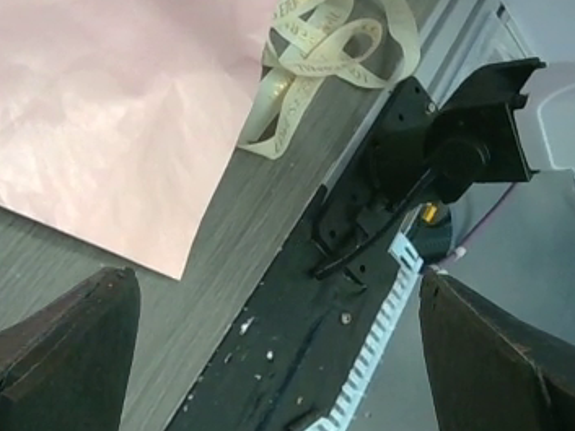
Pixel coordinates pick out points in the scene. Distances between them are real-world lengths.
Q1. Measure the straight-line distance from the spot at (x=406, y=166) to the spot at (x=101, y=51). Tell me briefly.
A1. They're about 23.8 cm apart.

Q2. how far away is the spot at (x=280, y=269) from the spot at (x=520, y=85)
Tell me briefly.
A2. My estimate is 20.6 cm.

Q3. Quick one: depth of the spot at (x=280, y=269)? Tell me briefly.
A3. 46.0 cm or so.

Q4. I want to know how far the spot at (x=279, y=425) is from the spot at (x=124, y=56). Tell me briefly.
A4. They're about 26.4 cm apart.

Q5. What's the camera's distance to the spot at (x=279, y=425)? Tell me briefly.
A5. Roughly 43.7 cm.

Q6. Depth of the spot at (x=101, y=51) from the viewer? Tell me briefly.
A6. Maybe 38.8 cm.

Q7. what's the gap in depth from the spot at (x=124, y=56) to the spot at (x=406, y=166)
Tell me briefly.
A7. The gap is 9.5 cm.

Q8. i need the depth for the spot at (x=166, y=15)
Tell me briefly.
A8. I'd estimate 42.1 cm.

